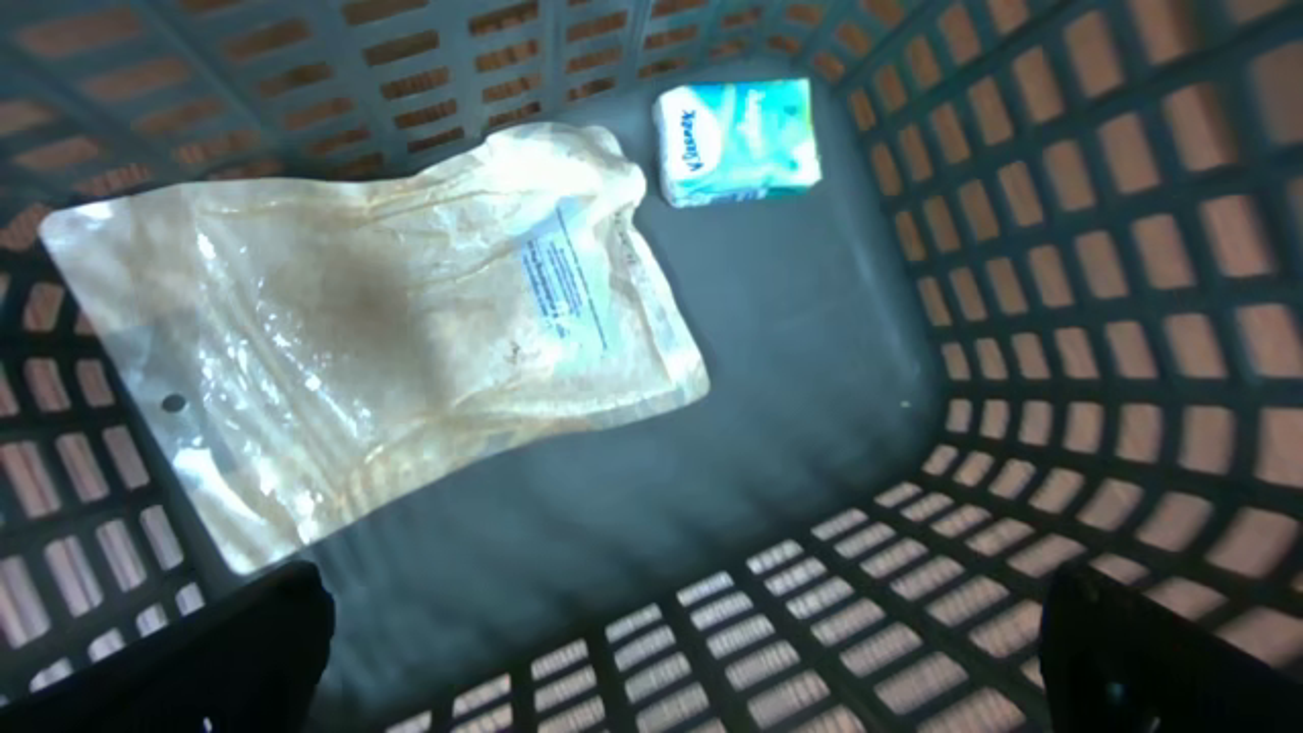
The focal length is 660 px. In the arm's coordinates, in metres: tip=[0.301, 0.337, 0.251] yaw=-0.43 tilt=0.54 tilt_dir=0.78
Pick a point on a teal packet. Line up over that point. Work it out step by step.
Teal packet: pixel (735, 129)
Where the gripper would land: (554, 458)
Gap right in the image ≈ 0.080 m
Gap up in the image ≈ 0.155 m
Image right, in the arm's axes = (cos(yaw), sin(yaw)) = (cos(-0.43), sin(-0.43)) = (0.909, -0.417)
Image up, in the arm's axes = (-sin(yaw), cos(yaw)) = (0.417, 0.909)
Move = gap right × image right + gap up × image up = 0.080 × (0.909, -0.417) + 0.155 × (0.417, 0.909) = (0.137, 0.108) m
New position = tip + move = (0.301, 0.337) + (0.137, 0.108) = (0.438, 0.445) m
Length of the move = √(0.137² + 0.108²) = 0.174 m
Lined up before the move (within 0.02 m)? 0.174 ≥ 0.02, so no
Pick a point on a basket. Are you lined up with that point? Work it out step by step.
Basket: pixel (992, 322)
Where the gripper would land: (554, 458)
Gap right in the image ≈ 0.191 m
Gap up in the image ≈ 0.064 m
Image right, in the arm's axes = (cos(yaw), sin(yaw)) = (cos(-0.43), sin(-0.43)) = (0.909, -0.417)
Image up, in the arm's axes = (-sin(yaw), cos(yaw)) = (0.417, 0.909)
Move = gap right × image right + gap up × image up = 0.191 × (0.909, -0.417) + 0.064 × (0.417, 0.909) = (0.200, -0.021) m
New position = tip + move = (0.301, 0.337) + (0.200, -0.021) = (0.501, 0.316) m
Length of the move = √(0.200² + (-0.021)²) = 0.201 m
Lined up (within 0.02 m)? 0.201 ≥ 0.02, so no
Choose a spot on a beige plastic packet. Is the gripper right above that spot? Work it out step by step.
Beige plastic packet: pixel (363, 332)
Where the gripper would land: (554, 458)
Gap right in the image ≈ -0.081 m
Gap up in the image ≈ 0.055 m
Image right, in the arm's axes = (cos(yaw), sin(yaw)) = (cos(-0.43), sin(-0.43)) = (0.909, -0.417)
Image up, in the arm's axes = (-sin(yaw), cos(yaw)) = (0.417, 0.909)
Move = gap right × image right + gap up × image up = -0.081 × (0.909, -0.417) + 0.055 × (0.417, 0.909) = (-0.051, 0.084) m
New position = tip + move = (0.301, 0.337) + (-0.051, 0.084) = (0.250, 0.421) m
Length of the move = √((-0.051)² + 0.084²) = 0.098 m
Lined up (within 0.02 m)? 0.098 ≥ 0.02, so no
